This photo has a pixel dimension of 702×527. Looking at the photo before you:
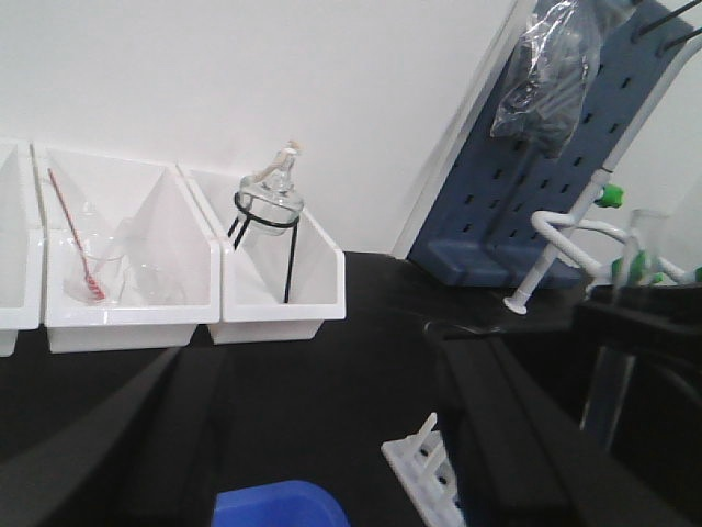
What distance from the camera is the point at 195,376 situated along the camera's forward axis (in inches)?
3.98

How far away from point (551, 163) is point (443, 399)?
991 mm

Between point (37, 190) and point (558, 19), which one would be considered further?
point (558, 19)

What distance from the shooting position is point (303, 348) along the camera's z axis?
653 mm

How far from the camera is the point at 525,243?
44.22 inches

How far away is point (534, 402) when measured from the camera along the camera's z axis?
0.099 m

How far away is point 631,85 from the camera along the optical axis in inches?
38.60

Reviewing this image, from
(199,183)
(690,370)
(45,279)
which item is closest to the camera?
(690,370)

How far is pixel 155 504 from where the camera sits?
75mm

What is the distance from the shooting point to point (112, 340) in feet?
1.719

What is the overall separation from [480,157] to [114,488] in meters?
0.890

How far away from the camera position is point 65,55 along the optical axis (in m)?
0.564

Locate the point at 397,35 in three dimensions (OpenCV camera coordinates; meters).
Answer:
(0.081, -0.283, 0.735)

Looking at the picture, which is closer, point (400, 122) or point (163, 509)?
point (163, 509)

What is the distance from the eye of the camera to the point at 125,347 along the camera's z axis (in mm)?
539

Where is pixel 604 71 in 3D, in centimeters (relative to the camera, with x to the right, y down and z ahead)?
(45.5, -29.4, 92.6)

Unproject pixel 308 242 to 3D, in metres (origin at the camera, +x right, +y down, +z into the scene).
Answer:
(-0.037, -0.002, 0.684)

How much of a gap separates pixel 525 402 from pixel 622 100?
1.060 meters

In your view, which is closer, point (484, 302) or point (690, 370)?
point (690, 370)

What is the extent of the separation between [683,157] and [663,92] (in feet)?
1.913

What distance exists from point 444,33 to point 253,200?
386 mm

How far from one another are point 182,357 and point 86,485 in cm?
4.1

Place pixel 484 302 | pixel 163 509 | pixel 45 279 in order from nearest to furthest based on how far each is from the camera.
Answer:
1. pixel 163 509
2. pixel 45 279
3. pixel 484 302
